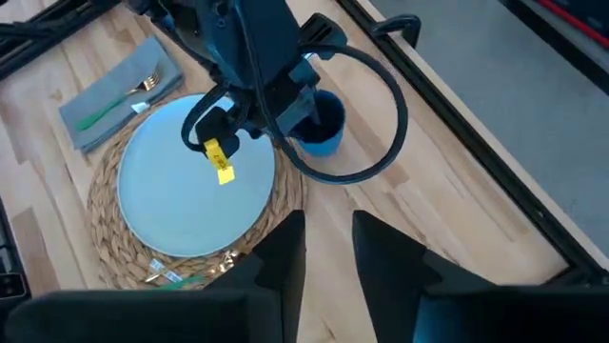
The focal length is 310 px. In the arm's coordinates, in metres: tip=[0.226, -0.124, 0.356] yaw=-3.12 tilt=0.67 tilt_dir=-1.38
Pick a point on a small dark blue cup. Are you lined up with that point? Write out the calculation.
Small dark blue cup: at (322, 129)
Where the gripper would land, going straight down: (342, 256)
Error right in the picture ≈ -0.019 m
Error up in the picture ≈ 0.155 m
Picture right, in the arm's axes = (cos(yaw), sin(yaw)) = (cos(-3.12), sin(-3.12)) = (-1.000, -0.022)
Picture up, in the arm's axes = (-sin(yaw), cos(yaw)) = (0.022, -1.000)
Move = error right × picture right + error up × picture up = -0.019 × (-1.000, -0.022) + 0.155 × (0.022, -1.000) = (0.022, -0.155) m
Goal = tip + move = (0.226, -0.124) + (0.022, -0.155) = (0.248, -0.279) m
Distance to move = √(0.022² + (-0.155)²) = 0.157 m
Lined up (within 0.02 m)? 0.157 ≥ 0.02, so no
